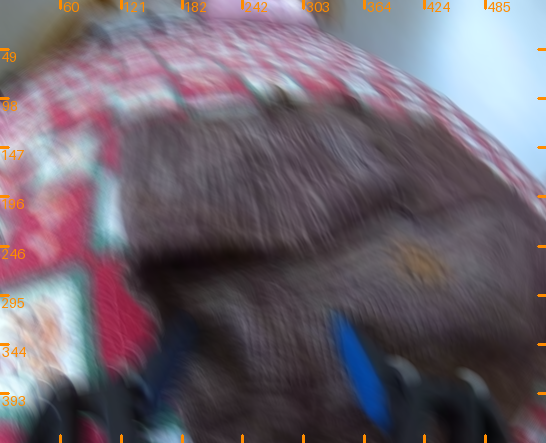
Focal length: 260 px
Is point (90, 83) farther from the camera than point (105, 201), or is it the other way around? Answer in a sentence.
Point (90, 83) lies farther out.
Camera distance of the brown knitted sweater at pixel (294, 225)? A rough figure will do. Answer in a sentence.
I'd say 158 millimetres.
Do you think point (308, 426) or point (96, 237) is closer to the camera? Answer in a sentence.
That's point (308, 426).
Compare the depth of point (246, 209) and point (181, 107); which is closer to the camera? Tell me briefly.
Point (246, 209), by the look of it.
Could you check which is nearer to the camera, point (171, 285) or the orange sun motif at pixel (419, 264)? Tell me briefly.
Should be point (171, 285).
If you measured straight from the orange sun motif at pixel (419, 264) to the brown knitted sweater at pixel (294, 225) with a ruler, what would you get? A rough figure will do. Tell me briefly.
approx 91 millimetres
